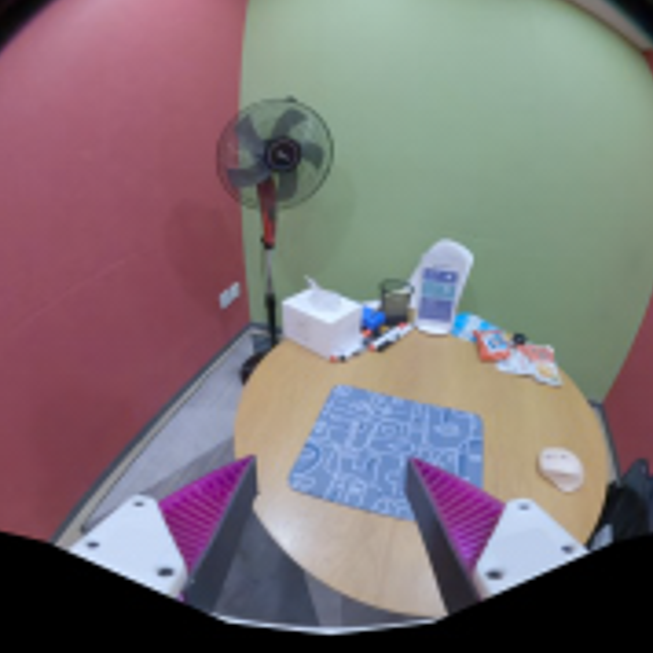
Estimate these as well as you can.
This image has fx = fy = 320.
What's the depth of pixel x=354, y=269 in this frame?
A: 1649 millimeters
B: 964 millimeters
A
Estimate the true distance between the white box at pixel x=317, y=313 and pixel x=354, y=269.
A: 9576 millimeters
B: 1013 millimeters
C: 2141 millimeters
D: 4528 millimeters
B
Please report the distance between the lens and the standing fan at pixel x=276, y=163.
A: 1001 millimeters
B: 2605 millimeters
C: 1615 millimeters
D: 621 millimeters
A
